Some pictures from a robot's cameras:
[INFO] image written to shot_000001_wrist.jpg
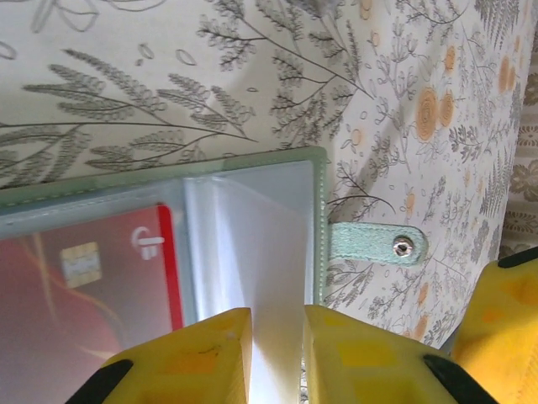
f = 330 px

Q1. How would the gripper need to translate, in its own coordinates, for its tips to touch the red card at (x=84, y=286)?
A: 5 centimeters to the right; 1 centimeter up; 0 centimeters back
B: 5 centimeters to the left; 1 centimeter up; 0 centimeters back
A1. B: 5 centimeters to the left; 1 centimeter up; 0 centimeters back

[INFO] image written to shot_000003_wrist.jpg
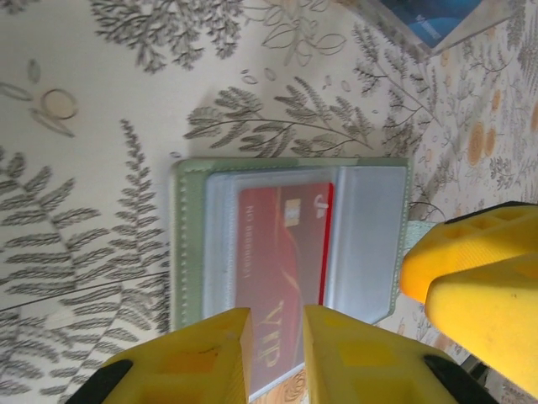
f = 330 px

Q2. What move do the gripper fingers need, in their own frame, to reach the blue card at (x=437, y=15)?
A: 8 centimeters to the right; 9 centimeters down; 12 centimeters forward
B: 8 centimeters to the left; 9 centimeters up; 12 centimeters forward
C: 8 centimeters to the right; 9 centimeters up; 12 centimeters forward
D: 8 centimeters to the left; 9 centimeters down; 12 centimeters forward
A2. C: 8 centimeters to the right; 9 centimeters up; 12 centimeters forward

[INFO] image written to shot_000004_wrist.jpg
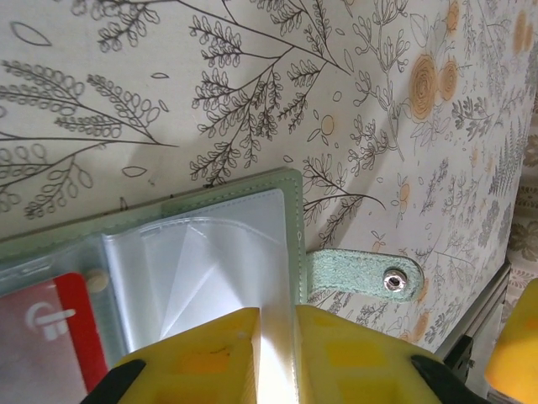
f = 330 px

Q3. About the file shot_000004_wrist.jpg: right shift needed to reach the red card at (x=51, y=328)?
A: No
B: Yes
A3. A: No

